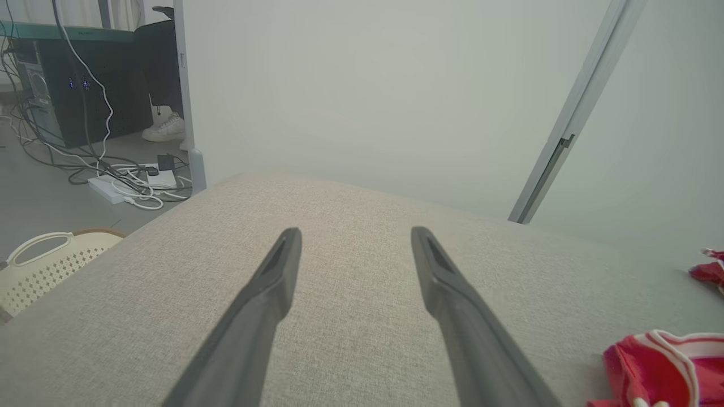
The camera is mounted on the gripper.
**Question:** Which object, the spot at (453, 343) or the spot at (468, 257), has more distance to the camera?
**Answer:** The spot at (468, 257)

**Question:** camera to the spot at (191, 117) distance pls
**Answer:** About 798 mm

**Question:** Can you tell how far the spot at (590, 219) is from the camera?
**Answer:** About 748 mm

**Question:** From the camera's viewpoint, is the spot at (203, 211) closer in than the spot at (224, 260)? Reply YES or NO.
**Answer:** NO

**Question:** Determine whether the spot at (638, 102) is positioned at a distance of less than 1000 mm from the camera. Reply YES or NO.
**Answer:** YES

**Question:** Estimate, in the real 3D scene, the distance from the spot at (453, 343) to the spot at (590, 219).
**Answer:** About 913 mm

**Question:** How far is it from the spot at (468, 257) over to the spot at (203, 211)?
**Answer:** About 353 mm

